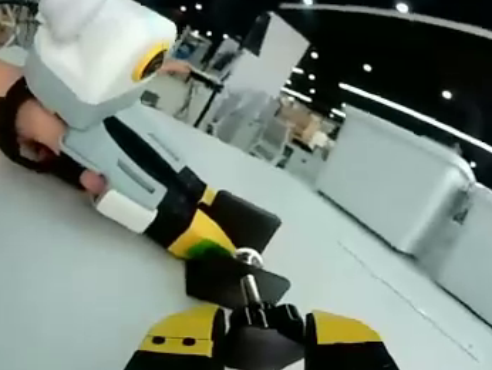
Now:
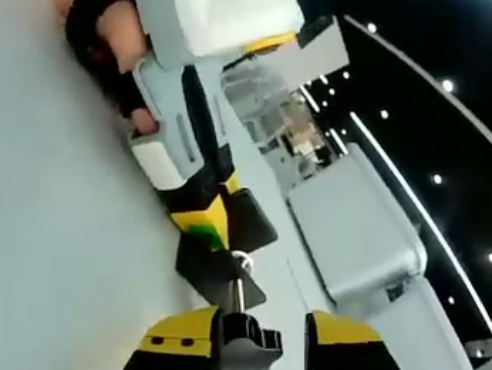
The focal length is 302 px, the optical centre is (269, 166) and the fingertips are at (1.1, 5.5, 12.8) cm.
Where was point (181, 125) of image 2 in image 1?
[125, 168]
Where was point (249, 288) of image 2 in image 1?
[264, 279]
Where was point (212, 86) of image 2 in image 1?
[142, 126]
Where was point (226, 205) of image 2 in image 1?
[212, 216]
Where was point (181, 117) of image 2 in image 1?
[122, 161]
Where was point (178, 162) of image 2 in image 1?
[139, 199]
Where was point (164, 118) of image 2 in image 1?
[104, 169]
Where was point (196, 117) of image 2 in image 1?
[139, 156]
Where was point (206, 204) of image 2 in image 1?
[188, 222]
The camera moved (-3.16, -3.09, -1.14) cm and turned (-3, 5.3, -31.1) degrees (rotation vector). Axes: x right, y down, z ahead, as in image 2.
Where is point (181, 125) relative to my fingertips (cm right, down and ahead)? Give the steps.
In image 1: (125, 168)
Lens distortion: too large to triangulate
Estimated depth ≈ 15.5 cm
Right of the camera ≈ -4.7 cm
Down from the camera ≈ -2.2 cm
Offset = (right, down, depth) - fingertips = (-4.7, -2.2, 15.5) - (1.1, 5.5, 12.8) = (-5.8, -7.7, 2.7) cm
Is that point where the fingertips would close? no
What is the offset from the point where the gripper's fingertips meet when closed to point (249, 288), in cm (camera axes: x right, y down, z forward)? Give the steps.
In image 1: (264, 279)
Lens distortion: small
Without the rotation = (264, 279) rotated by (3, -5.3, 31.1) degrees = (184, 237)
Disparity in x = 184 - 249 = -65 px
Pixels from centre = 184 - 269 = -85 px
Depth = (focal length · move right - pixels from centre · move ahead) / disparity = (302 · (-3.16) - (-85) · (-1.14)) / (-65) = (-954.32 - 96.9) / (-65) = -1051.22 / (-65) = 16.2 cm
Right of the camera ≈ -1.2 cm
Down from the camera ≈ 7.0 cm
Offset = (right, down, depth) - fingertips = (-1.2, 7.0, 16.2) - (1.1, 5.5, 12.8) = (-2.3, 1.5, 3.4) cm
Is that point where the fingertips would close? no
